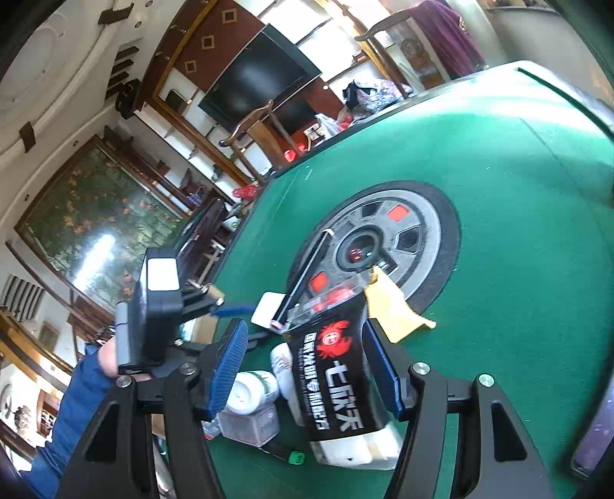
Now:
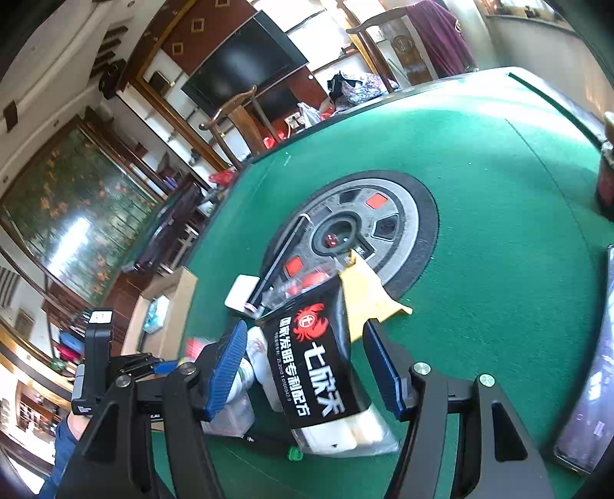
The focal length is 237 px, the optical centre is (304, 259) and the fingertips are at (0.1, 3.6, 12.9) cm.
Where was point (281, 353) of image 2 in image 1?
[304, 369]
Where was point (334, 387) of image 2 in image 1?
[353, 405]
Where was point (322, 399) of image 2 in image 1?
[341, 415]
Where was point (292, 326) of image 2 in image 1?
[316, 343]
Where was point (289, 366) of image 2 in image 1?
[311, 382]
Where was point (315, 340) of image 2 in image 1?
[338, 358]
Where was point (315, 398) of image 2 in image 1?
[334, 414]
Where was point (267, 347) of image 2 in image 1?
[292, 363]
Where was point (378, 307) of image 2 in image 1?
[401, 323]
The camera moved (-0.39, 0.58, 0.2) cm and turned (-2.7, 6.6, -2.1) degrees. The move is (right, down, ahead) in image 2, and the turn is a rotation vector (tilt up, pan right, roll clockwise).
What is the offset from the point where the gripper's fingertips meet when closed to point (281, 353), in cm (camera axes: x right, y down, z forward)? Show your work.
Match in image 1: (304, 369)
Lens distortion: small
Corrected for the turn = (304, 369) rotated by (2.7, -6.6, 2.1) degrees = (273, 356)
Shift in x = 273 - 281 = -8 px, too small to triangulate
Depth by eye: about 14.2 cm
Right of the camera: about -1.5 cm
Down from the camera: about 6.0 cm
Offset = (right, down, depth) - fingertips = (-1.5, 6.0, 14.2) - (0.1, 3.6, 12.9) = (-1.6, 2.4, 1.3) cm
Would closing now pinch that exact spot? no
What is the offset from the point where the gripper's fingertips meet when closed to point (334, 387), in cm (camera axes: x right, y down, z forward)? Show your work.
Match in image 1: (353, 405)
Lens distortion: too large to triangulate
Depth by eye: about 12.0 cm
Right of the camera: about 1.7 cm
Down from the camera: about 7.3 cm
Offset = (right, down, depth) - fingertips = (1.7, 7.3, 12.0) - (0.1, 3.6, 12.9) = (1.6, 3.7, -0.9) cm
Would closing now pinch that exact spot? no
